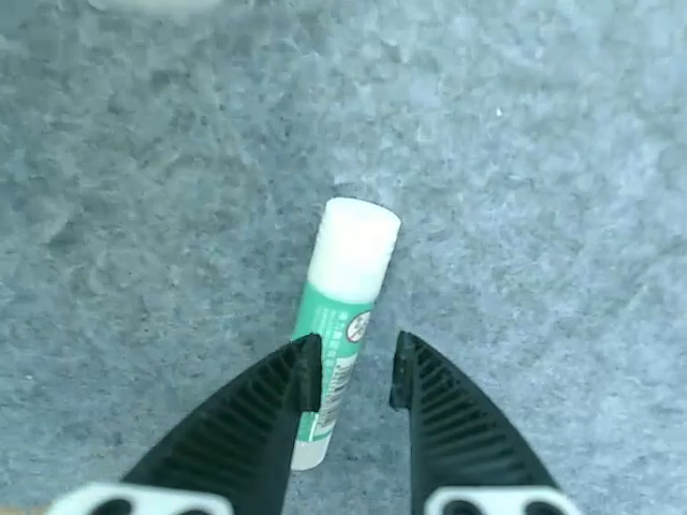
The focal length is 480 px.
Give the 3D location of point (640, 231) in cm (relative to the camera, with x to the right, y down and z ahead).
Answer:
(7.8, -0.7, 13.3)

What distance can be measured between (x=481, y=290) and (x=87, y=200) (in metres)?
0.114

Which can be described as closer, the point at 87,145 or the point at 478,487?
the point at 478,487

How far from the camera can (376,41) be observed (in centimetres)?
11.7

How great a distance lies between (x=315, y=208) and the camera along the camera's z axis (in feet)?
0.437

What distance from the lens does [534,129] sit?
124 millimetres

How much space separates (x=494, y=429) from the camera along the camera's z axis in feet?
0.302

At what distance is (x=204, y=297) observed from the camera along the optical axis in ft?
0.475

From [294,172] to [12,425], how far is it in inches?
5.29

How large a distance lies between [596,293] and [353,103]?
0.087 meters

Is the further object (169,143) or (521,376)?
(521,376)

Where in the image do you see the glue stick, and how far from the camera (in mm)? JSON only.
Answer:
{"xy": [341, 312], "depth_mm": 128}

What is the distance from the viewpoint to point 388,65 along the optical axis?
0.391 feet

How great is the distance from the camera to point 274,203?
0.133m

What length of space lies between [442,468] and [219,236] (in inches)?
3.43

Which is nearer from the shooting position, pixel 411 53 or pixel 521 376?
pixel 411 53

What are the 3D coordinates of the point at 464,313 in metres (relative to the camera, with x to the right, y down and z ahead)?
(0.032, 0.017, 0.144)

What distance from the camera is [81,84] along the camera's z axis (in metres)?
0.123

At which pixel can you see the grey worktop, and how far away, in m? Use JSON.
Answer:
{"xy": [557, 162], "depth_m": 0.127}
